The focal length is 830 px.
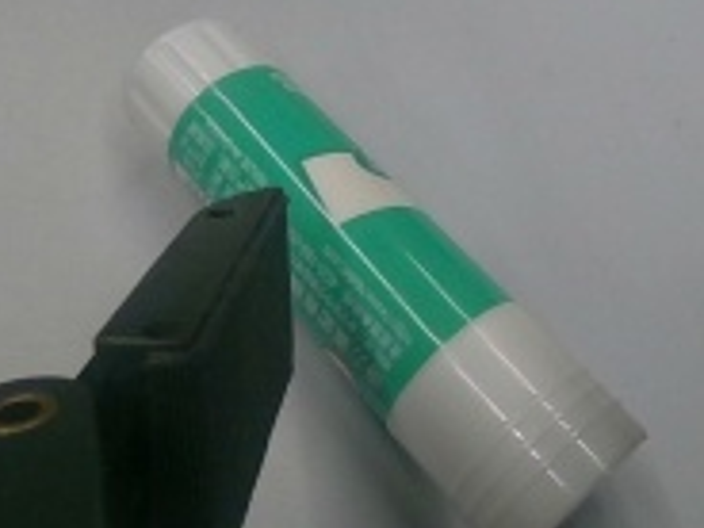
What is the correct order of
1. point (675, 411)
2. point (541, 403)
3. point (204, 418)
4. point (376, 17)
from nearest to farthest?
point (204, 418) → point (541, 403) → point (675, 411) → point (376, 17)

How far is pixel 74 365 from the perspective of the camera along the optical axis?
13.5cm

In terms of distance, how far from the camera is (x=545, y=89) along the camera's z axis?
166mm

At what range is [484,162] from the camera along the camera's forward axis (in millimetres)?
156

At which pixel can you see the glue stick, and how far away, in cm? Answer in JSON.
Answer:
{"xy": [384, 357], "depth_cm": 11.8}

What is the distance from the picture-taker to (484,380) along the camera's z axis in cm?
11.1

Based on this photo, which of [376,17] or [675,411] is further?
[376,17]

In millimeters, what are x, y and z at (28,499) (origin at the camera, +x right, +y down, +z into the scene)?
(-22, 16, 59)

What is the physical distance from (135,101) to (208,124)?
20 millimetres

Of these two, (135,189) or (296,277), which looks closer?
(296,277)

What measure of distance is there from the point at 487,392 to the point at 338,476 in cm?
3.0

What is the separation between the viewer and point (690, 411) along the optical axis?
132mm

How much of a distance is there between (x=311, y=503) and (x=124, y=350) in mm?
63

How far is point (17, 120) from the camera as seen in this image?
15.9 centimetres

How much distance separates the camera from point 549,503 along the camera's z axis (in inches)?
4.20

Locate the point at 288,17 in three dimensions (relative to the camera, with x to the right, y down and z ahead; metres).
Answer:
(-0.013, -0.052, 0.174)

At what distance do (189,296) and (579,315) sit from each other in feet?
0.273

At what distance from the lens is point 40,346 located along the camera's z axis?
137mm
